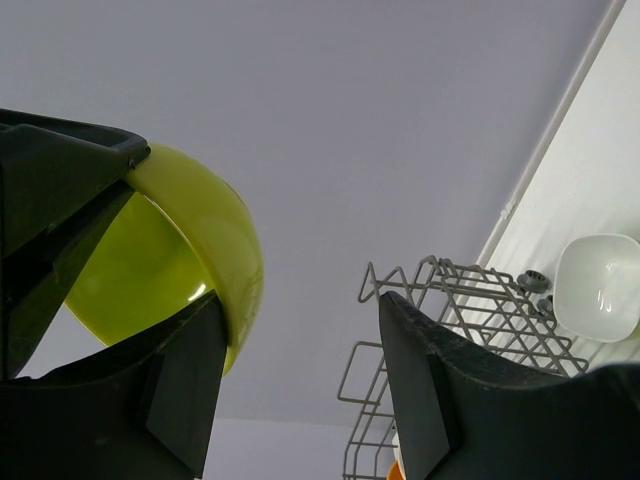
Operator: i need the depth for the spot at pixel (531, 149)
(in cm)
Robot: Looks like 56.6cm.
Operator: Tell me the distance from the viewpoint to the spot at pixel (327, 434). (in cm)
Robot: It's 92.4cm away.
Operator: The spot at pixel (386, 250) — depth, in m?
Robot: About 0.658m.
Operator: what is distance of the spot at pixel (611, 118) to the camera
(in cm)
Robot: That's 43.2cm.
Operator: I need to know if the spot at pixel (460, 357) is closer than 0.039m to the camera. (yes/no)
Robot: no
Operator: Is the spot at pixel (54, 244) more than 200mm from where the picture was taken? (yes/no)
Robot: no
